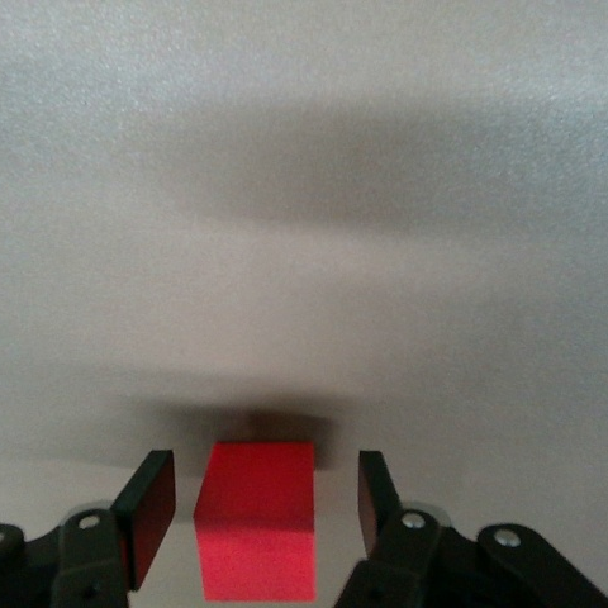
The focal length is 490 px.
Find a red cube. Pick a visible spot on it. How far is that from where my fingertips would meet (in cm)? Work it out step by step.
Where the fingertips would meet: at (265, 495), depth ≈ 16.4 cm
Red cube: at (257, 519), depth ≈ 14.1 cm
Forward = object depth - fingertip depth = 14.1 - 16.4 = -2.3 cm
Right of the fingertips ≈ -0.1 cm
Down from the fingertips ≈ -0.2 cm
Distance = √(forward² + right² + down²) = √((-2.3)² + (-0.1)² + (-0.2)²) = 2.3 cm
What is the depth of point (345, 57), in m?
0.126
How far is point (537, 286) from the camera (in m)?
0.146
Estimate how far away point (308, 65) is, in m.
0.127
